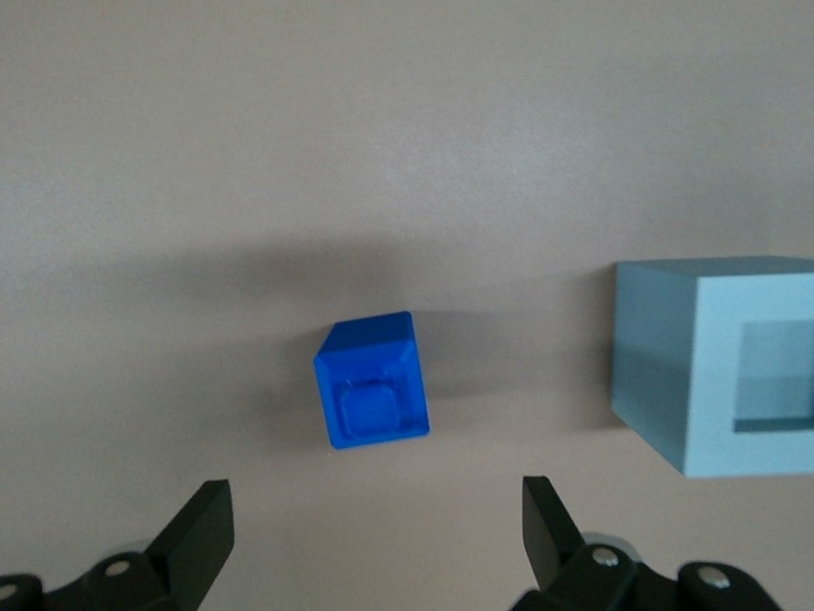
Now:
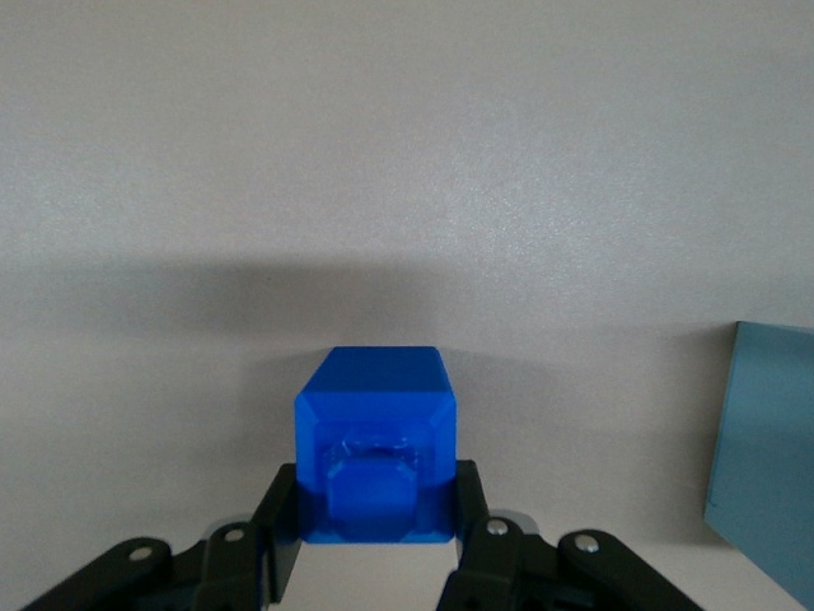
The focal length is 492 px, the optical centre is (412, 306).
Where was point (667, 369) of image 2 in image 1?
[568, 304]
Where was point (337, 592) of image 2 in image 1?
[352, 495]
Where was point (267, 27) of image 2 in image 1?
[239, 93]
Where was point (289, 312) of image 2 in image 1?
[287, 299]
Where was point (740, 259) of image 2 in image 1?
[612, 215]
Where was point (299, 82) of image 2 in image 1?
[268, 130]
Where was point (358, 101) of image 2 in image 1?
[313, 138]
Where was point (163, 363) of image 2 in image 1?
[202, 348]
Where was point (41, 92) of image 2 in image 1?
[84, 165]
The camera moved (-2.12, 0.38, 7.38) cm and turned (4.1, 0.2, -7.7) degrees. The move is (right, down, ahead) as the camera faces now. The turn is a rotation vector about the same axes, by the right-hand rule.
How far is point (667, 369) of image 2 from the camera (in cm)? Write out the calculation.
Match in image 1: (568, 304)
Lens distortion: small
Without the rotation = (568, 304) rotated by (-4.1, -0.2, 7.7) degrees = (563, 360)
Disparity in x = 563 − 667 = -104 px
Pixels from centre = 563 − 412 = 151 px
Depth = (focal length × move right − pixels from centre × move ahead) ÷ disparity = (492 × (-2.12) − 151 × 7.38) ÷ (-104) = (-1043.04 − 1114.38) ÷ (-104) = -2157.42 ÷ (-104) = 20.7 cm
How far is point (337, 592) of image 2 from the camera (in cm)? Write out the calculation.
Match in image 1: (352, 495)
Lens distortion: small
Without the rotation = (352, 495) rotated by (-4.1, -0.2, 7.7) degrees = (320, 526)
Disparity in y = 526 − 592 = -66 px
Pixels from centre = 526 − 306 = 220 px
Depth = (focal length × move down − pixels from centre × move ahead) ÷ disparity = (492 × 0.38 − 220 × 7.38) ÷ (-66) = (186.96 − 1623.6) ÷ (-66) = -1436.64 ÷ (-66) = 21.8 cm
